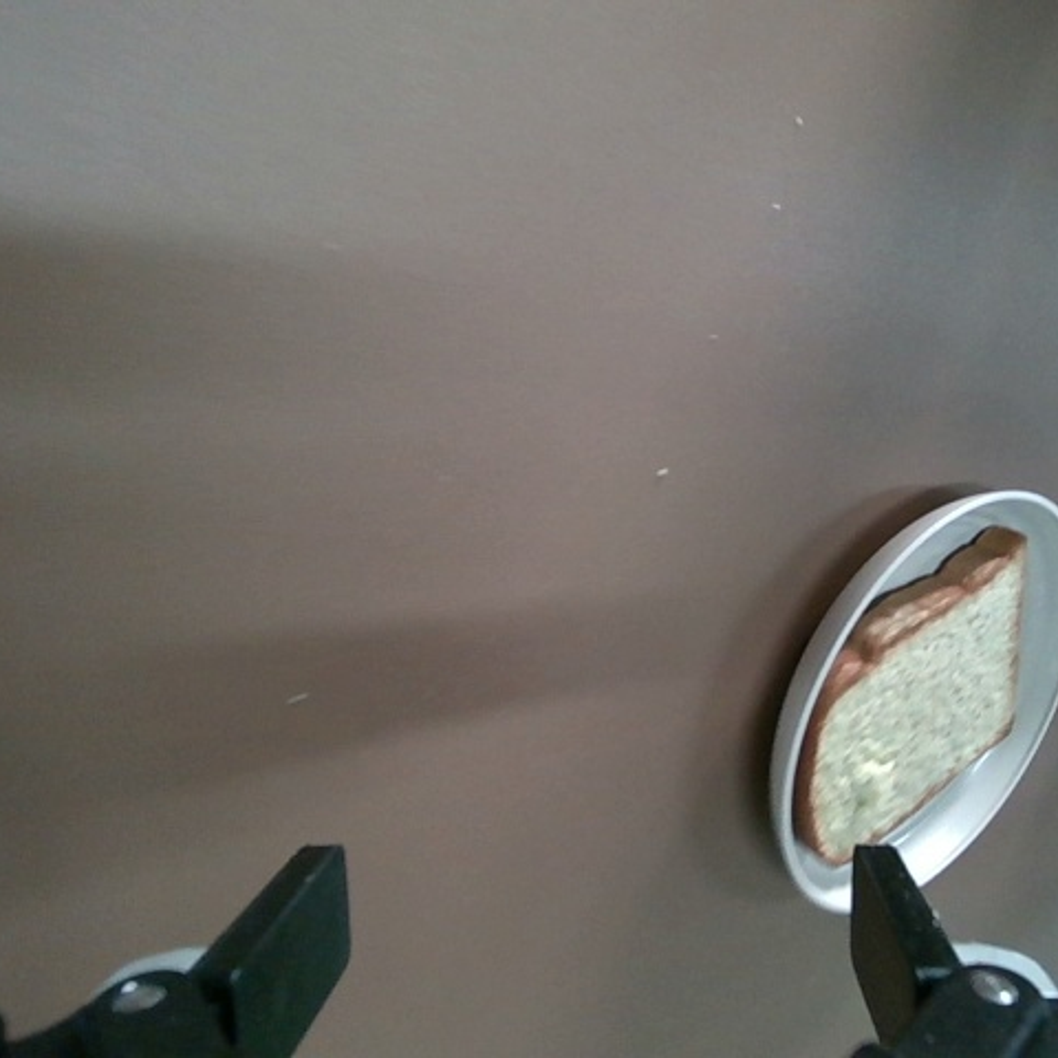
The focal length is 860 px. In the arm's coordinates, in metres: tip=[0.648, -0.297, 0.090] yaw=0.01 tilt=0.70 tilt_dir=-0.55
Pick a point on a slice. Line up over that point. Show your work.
Slice: pixel (918, 699)
Going straight down, the gripper lands at: (416, 647)
Error right in the picture ≈ 0.198 m
Error up in the picture ≈ -0.090 m
Picture right, in the arm's axes = (cos(yaw), sin(yaw)) = (cos(0.01), sin(0.01)) = (1.000, 0.010)
Picture up, in the arm's axes = (-sin(yaw), cos(yaw)) = (-0.010, 1.000)
Move = error right × picture right + error up × picture up = 0.198 × (1.000, 0.010) + (-0.090) × (-0.010, 1.000) = (0.199, -0.088) m
Target = tip + move = (0.648, -0.297) + (0.199, -0.088) = (0.847, -0.385) m
Length of the move = √(0.199² + (-0.088)²) = 0.218 m
Already lined up (within 0.02 m)? 0.218 ≥ 0.02, so no
